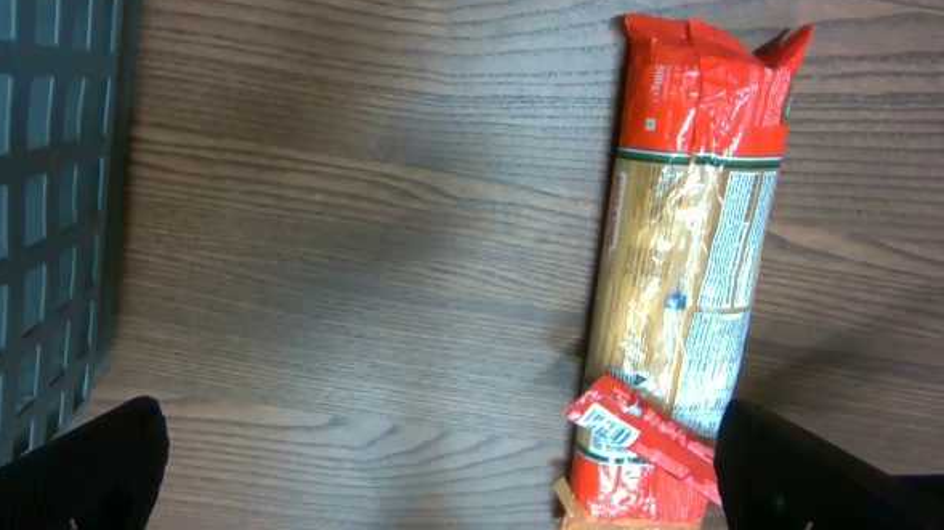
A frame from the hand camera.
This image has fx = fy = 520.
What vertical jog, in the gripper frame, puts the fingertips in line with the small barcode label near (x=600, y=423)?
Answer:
Down 155 mm
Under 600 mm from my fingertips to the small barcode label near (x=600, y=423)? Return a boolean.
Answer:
True
